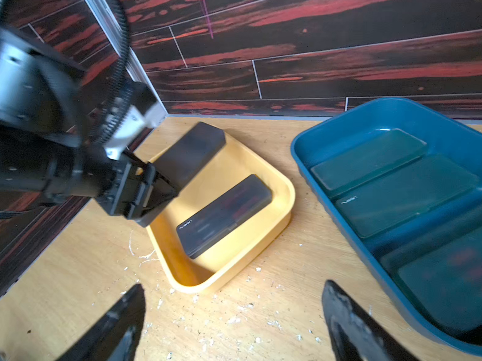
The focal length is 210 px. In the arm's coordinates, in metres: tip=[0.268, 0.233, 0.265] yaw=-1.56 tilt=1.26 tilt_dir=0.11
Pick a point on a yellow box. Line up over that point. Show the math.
Yellow box: at (249, 248)
Spot straight below the gripper: (291, 360)
Gap right in the image ≈ -0.031 m
Gap up in the image ≈ 0.116 m
Image right, in the arm's axes = (cos(yaw), sin(yaw)) = (cos(-1.56), sin(-1.56)) = (0.011, -1.000)
Image up, in the arm's axes = (-sin(yaw), cos(yaw)) = (1.000, 0.011)
Move = gap right * image right + gap up * image up = -0.031 * (0.011, -1.000) + 0.116 * (1.000, 0.011) = (0.116, 0.032) m
New position = tip + move = (0.268, 0.233) + (0.116, 0.032) = (0.384, 0.265) m
Distance to move = sqrt(0.116^2 + 0.032^2) = 0.120 m
Lined up already (within 0.02 m)? 0.120 >= 0.02, so no
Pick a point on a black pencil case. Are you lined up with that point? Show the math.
Black pencil case: at (190, 153)
Spot straight below the gripper: (291, 360)
Gap right in the image ≈ -0.100 m
Gap up in the image ≈ 0.232 m
Image right, in the arm's axes = (cos(yaw), sin(yaw)) = (cos(-1.56), sin(-1.56)) = (0.011, -1.000)
Image up, in the arm's axes = (-sin(yaw), cos(yaw)) = (1.000, 0.011)
Move = gap right * image right + gap up * image up = -0.100 * (0.011, -1.000) + 0.232 * (1.000, 0.011) = (0.231, 0.103) m
New position = tip + move = (0.268, 0.233) + (0.231, 0.103) = (0.499, 0.336) m
Distance to move = sqrt(0.231^2 + 0.103^2) = 0.253 m
Lined up (within 0.02 m)? 0.253 >= 0.02, so no
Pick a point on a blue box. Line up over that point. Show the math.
Blue box: at (301, 145)
Spot straight below the gripper: (291, 360)
Gap right in the image ≈ 0.090 m
Gap up in the image ≈ 0.311 m
Image right, in the arm's axes = (cos(yaw), sin(yaw)) = (cos(-1.56), sin(-1.56)) = (0.011, -1.000)
Image up, in the arm's axes = (-sin(yaw), cos(yaw)) = (1.000, 0.011)
Move = gap right * image right + gap up * image up = 0.090 * (0.011, -1.000) + 0.311 * (1.000, 0.011) = (0.312, -0.087) m
New position = tip + move = (0.268, 0.233) + (0.312, -0.087) = (0.580, 0.146) m
Distance to move = sqrt(0.312^2 + (-0.087)^2) = 0.324 m
Lined up already (within 0.02 m)? 0.324 >= 0.02, so no
